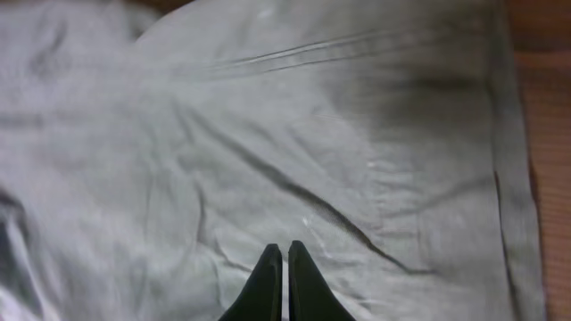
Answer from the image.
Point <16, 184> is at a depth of 11 inches.
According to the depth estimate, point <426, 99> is 6 inches from the camera.
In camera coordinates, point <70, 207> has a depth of 10 inches.
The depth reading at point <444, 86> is 6 inches.
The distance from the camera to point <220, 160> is 8 inches.
